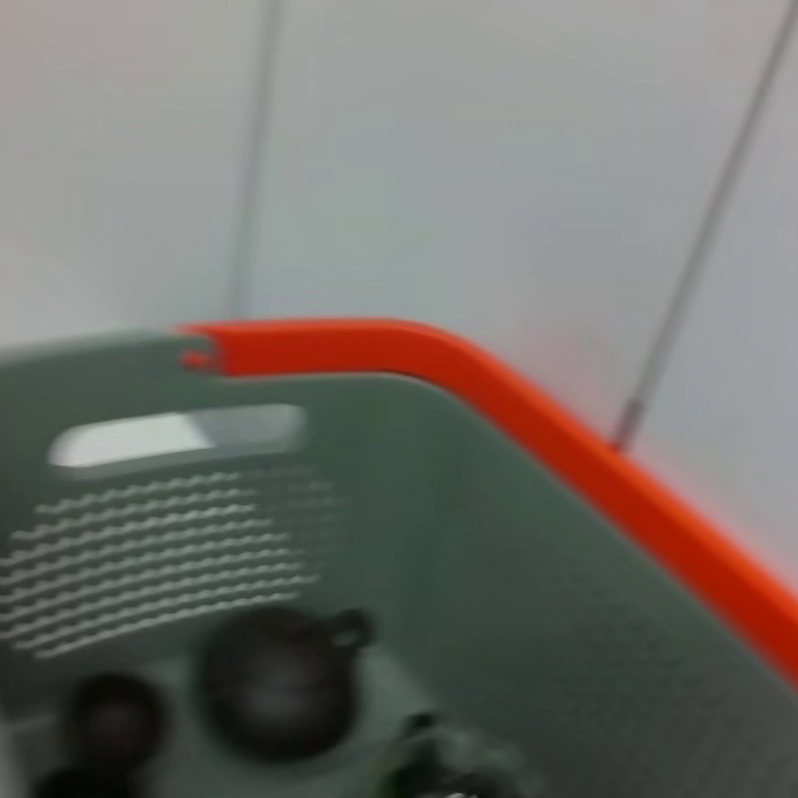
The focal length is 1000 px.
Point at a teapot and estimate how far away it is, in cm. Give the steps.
Position in the image: (278, 685)
Edges: (198, 677), (357, 687)
Span in the image = sqrt((357 - 198)^2 + (687 - 677)^2) = 159 px
Real span ≈ 7.6 cm
Distance = focal length * real span / span in the image = 1000 * 7.6 / 159 = 47.8 cm
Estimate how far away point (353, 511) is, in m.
0.509
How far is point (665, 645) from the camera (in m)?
0.393
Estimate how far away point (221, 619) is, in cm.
50.7
